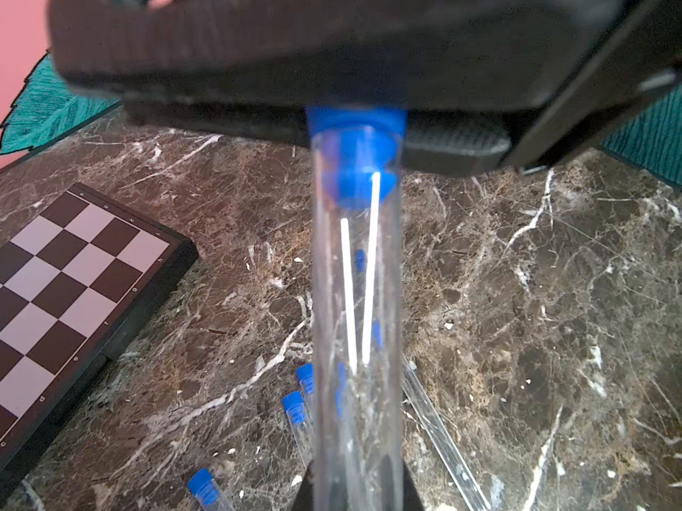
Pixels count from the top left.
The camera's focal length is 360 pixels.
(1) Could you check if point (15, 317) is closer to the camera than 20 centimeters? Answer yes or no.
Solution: no
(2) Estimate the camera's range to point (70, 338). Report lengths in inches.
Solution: 11.4 inches
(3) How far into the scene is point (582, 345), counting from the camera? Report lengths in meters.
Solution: 0.321 meters
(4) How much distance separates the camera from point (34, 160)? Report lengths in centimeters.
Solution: 42.5 centimeters
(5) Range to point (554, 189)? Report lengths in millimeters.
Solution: 417 millimeters
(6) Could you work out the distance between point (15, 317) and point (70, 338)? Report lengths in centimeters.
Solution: 5.3 centimeters
